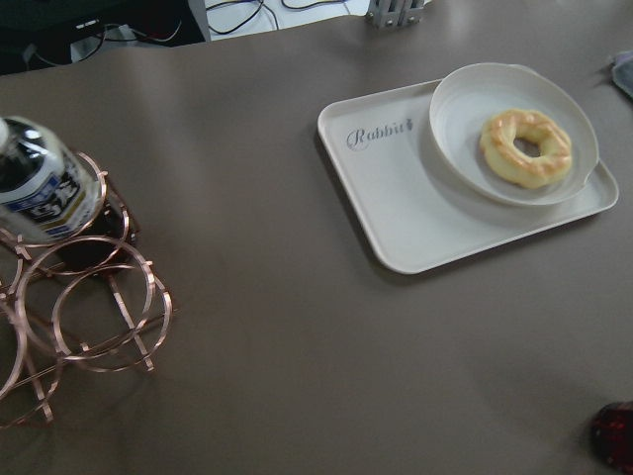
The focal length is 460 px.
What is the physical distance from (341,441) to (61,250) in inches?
11.37

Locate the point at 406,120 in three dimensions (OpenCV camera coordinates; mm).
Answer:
(109, -146, 560)

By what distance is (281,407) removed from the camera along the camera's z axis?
0.40 meters

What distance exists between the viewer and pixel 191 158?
509 millimetres

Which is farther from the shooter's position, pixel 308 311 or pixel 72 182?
pixel 308 311

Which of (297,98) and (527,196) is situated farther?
(297,98)

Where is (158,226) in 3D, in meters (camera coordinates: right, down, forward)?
(-0.161, -0.014, 0.468)

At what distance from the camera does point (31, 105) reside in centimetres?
51.8

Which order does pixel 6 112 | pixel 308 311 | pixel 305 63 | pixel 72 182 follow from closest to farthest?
pixel 72 182, pixel 308 311, pixel 6 112, pixel 305 63

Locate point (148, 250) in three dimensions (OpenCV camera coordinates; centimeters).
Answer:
(-16.6, 1.1, 45.5)

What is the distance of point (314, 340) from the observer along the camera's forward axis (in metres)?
0.43

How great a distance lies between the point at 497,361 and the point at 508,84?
37.3 centimetres

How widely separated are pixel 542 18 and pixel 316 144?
440 mm

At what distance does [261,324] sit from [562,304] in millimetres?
311

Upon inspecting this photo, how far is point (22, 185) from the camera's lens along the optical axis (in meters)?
0.30

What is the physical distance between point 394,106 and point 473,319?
0.28 meters

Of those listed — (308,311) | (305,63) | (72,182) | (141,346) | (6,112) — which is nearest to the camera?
(72,182)

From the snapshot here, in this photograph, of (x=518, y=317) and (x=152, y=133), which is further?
(x=152, y=133)

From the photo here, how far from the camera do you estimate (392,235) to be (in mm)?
490

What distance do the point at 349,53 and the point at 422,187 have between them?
218 mm

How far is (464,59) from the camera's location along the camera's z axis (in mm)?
632

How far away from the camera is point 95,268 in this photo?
1.385 ft

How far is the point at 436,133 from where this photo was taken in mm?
553
